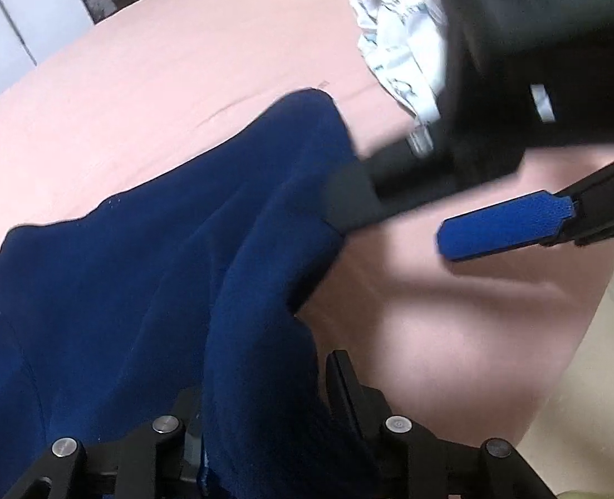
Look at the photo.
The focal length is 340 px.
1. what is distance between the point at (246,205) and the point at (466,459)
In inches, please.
Close to 5.5 inches.
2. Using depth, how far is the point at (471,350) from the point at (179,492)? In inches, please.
4.8 inches or so.
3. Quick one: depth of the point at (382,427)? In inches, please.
Approximately 2.9 inches.
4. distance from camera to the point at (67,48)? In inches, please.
Estimated at 27.5 inches.
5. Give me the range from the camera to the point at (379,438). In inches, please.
2.8 inches or so.
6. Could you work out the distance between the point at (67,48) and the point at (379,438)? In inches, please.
That's roughly 45.3 inches.
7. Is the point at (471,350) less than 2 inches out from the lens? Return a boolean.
false
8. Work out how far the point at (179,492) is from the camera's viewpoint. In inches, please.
Somewhere near 2.2 inches.
